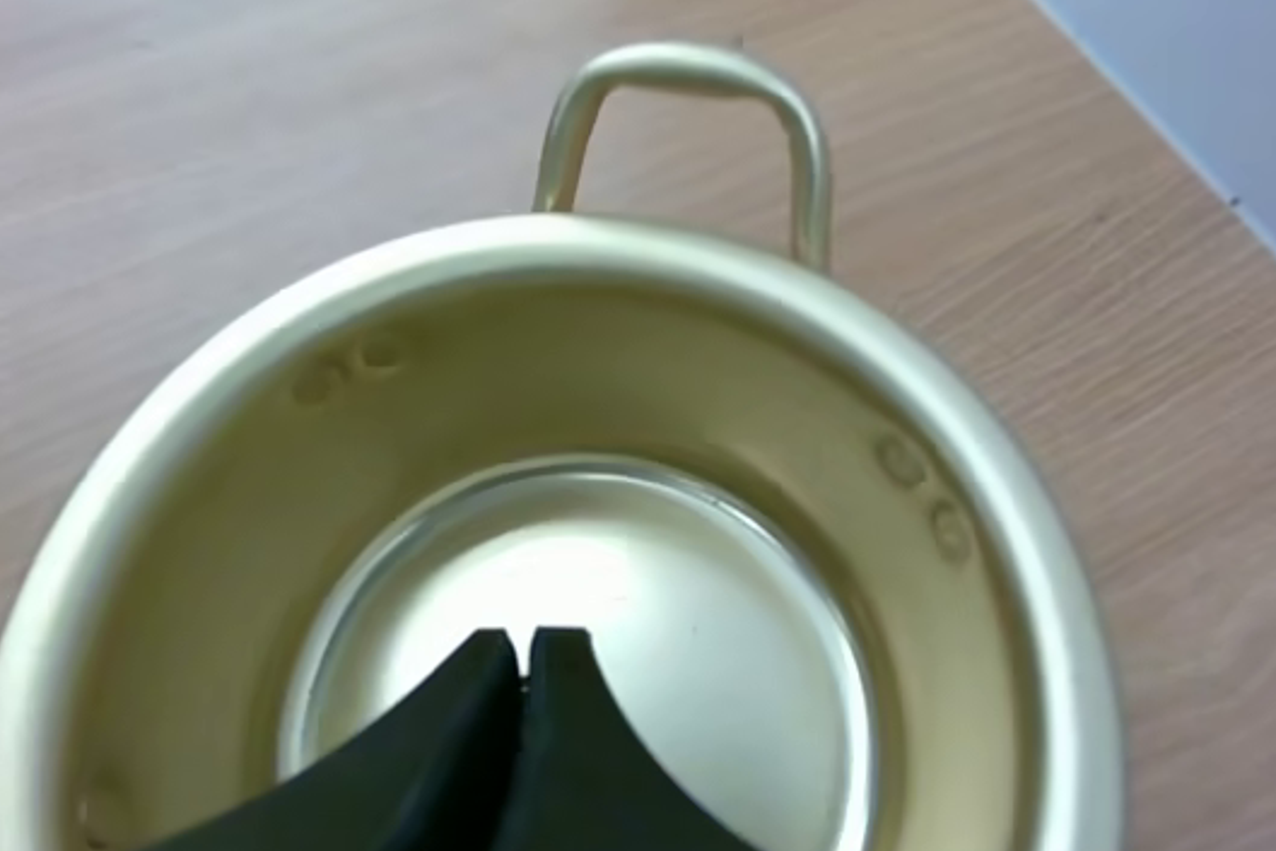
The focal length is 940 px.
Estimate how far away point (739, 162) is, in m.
0.27
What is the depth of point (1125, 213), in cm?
25.6
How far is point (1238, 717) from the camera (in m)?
0.20
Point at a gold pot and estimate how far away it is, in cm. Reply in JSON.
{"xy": [720, 452], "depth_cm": 19.2}
